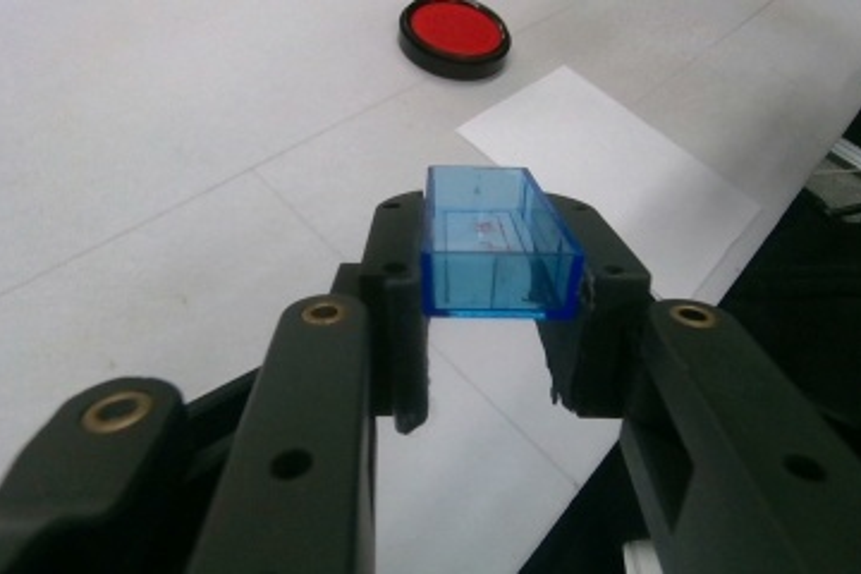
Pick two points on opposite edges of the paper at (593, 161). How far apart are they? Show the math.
Real span ≈ 14.7 cm
Edges: (510, 98), (719, 258)
Span in pixels = √((719 - 510)² + (258 - 98)²) = 263 px
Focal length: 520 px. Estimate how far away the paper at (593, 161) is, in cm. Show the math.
Distance = focal length · real span / span in pixels = 520 · 14.7 / 263 = 29.1 cm
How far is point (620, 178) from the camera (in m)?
0.288
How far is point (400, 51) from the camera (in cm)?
31.3
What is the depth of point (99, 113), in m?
0.245
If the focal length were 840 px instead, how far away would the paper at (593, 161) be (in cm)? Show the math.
Distance = focal length · real span / span in pixels = 840 · 14.7 / 263 = 47.0 cm
